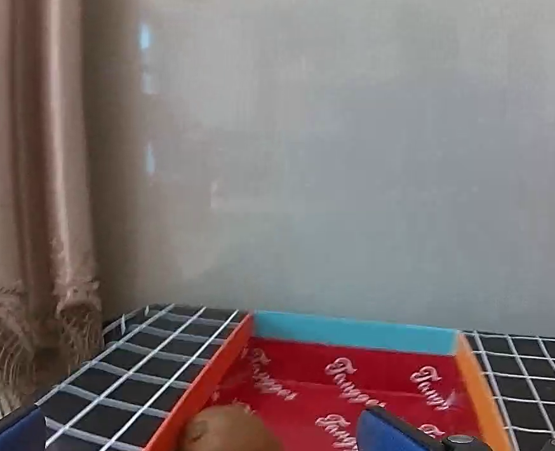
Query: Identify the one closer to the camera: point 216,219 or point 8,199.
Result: point 8,199
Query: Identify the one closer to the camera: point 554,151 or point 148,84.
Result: point 554,151
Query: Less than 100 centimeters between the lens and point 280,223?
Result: Yes.
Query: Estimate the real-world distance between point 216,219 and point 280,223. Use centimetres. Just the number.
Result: 7.8
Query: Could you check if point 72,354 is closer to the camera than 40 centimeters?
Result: No.
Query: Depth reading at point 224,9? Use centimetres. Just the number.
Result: 53.5
